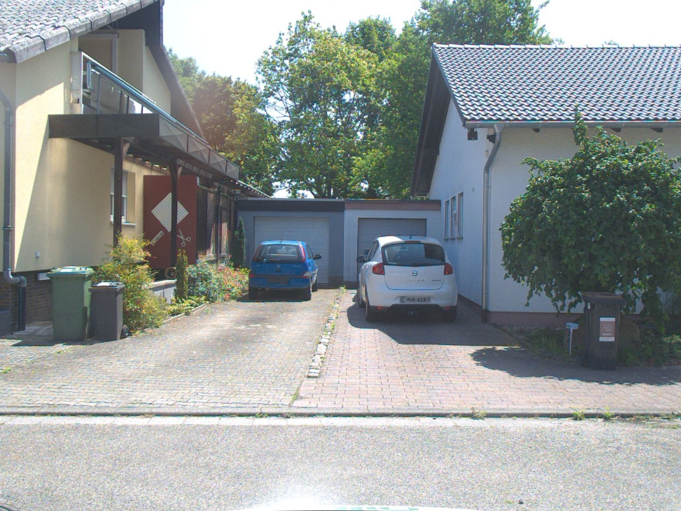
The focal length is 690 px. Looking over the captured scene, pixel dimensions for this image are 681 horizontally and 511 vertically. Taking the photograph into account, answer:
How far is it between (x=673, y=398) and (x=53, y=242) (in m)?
10.0

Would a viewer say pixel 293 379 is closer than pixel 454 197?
Yes

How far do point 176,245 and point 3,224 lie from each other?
6.54 meters

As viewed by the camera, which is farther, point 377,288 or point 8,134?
point 377,288

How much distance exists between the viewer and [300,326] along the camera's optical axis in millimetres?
12663

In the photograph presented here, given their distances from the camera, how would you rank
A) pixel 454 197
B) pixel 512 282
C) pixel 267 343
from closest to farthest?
1. pixel 267 343
2. pixel 512 282
3. pixel 454 197

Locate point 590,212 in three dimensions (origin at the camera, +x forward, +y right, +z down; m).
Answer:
(9.09, 3.29, -0.54)

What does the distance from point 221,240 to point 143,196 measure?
3.25 meters

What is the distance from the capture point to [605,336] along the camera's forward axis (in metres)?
8.63

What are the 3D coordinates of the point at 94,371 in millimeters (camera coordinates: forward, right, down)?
(8160, -2941, 1322)

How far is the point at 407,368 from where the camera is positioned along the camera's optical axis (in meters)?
8.64

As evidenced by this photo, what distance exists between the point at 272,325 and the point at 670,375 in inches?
269

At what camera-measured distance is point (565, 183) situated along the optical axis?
973 cm

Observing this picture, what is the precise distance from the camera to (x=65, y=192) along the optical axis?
12.6 meters

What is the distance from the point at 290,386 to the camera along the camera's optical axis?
298 inches

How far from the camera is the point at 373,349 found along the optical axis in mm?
10077

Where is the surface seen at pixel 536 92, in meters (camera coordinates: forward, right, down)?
(13.78, 3.93, -3.10)

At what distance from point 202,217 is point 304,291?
3.19 m

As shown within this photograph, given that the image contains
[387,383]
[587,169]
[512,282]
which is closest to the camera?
[387,383]

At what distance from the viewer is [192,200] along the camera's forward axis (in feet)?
56.6

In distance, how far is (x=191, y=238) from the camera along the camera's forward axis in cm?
1729

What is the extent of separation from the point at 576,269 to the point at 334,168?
121 ft

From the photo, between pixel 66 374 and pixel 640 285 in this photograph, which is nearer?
pixel 66 374
